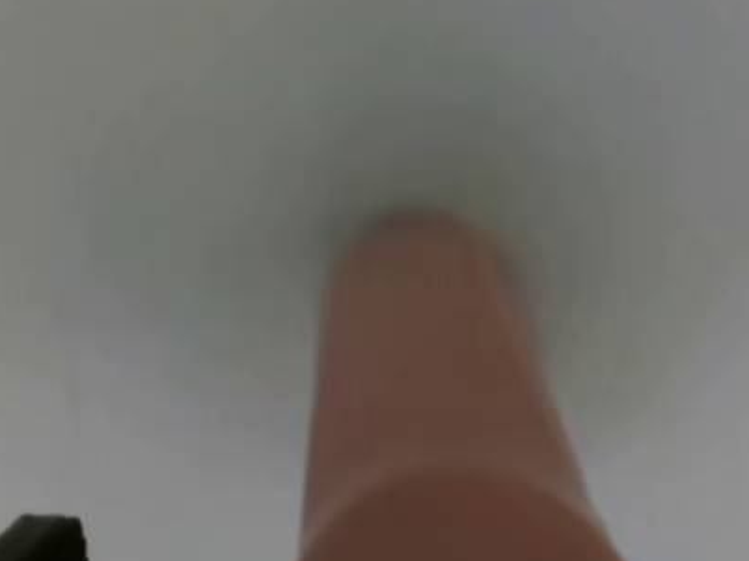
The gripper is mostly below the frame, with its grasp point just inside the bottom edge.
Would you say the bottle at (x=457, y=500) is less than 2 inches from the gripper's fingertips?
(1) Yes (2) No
1
